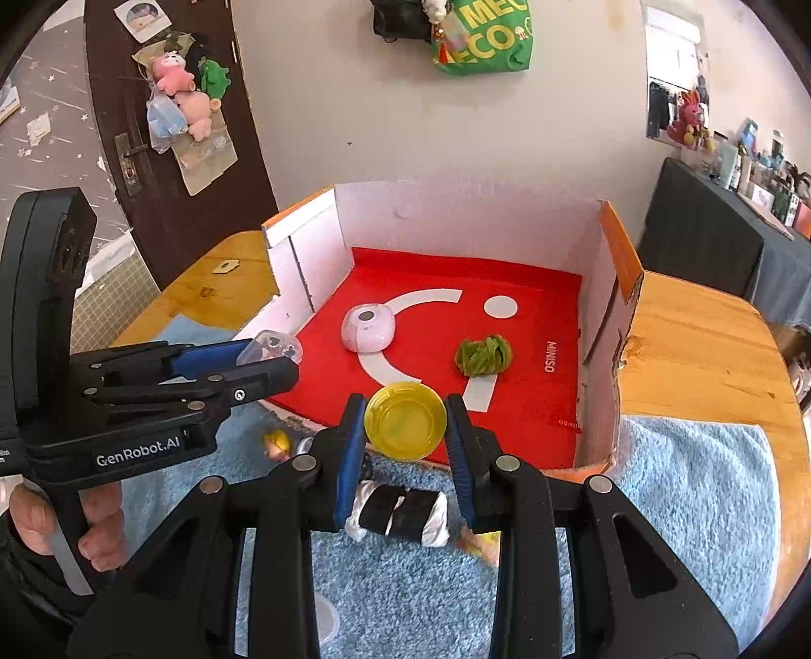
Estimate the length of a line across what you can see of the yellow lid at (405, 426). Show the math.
True size ≈ 3.0 cm
Endpoints: (405, 381), (405, 460)
Apparent size = 460 - 381 = 79 px
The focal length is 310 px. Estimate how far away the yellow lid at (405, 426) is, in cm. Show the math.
Distance = focal length · true size / apparent size = 310 · 3.0 / 79 = 11.8 cm
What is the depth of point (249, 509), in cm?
6.1
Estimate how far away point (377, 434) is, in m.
0.11
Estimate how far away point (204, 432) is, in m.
0.09
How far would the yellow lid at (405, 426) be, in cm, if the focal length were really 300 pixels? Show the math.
Distance = focal length · true size / apparent size = 300 · 3.0 / 79 = 11.4 cm
